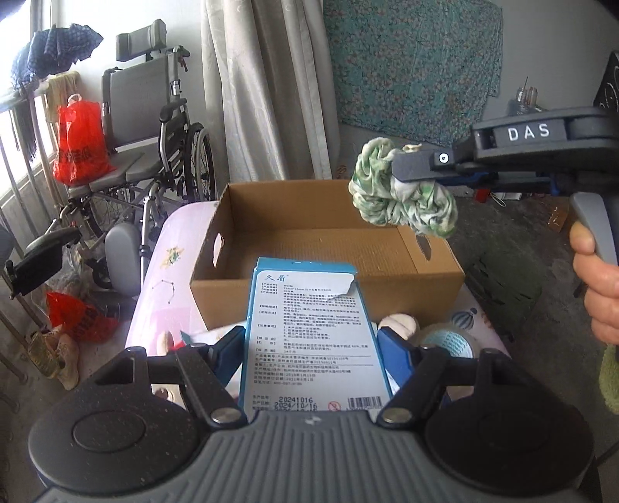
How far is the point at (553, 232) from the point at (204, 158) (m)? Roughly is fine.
Just about 2.23 m.
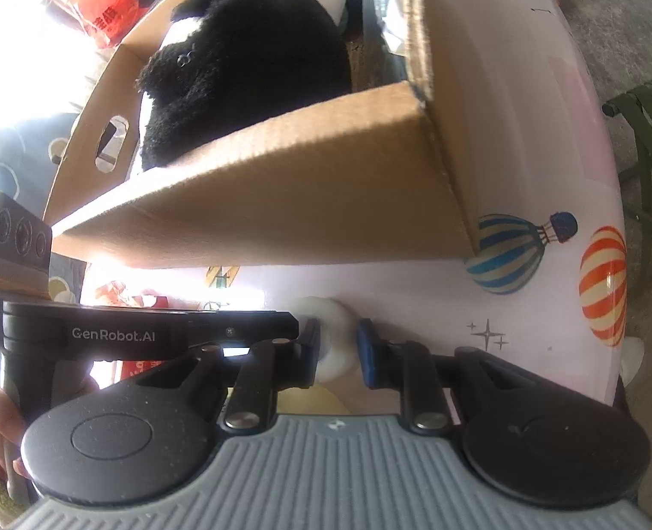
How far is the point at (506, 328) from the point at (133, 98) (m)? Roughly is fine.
Just about 0.46 m.
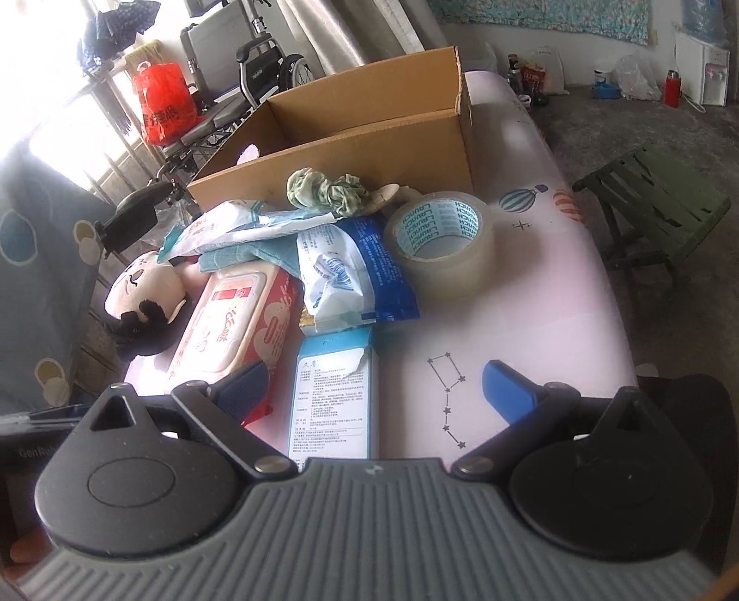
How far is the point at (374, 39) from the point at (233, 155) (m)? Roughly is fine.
Just about 0.63 m.
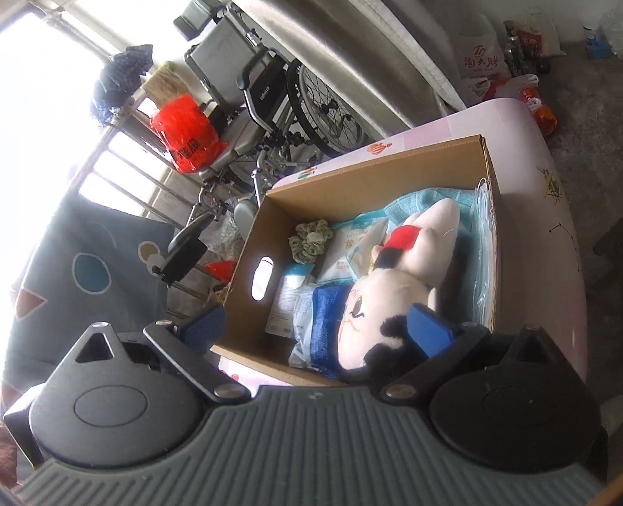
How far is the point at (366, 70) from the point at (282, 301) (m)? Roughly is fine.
Just about 0.64 m.
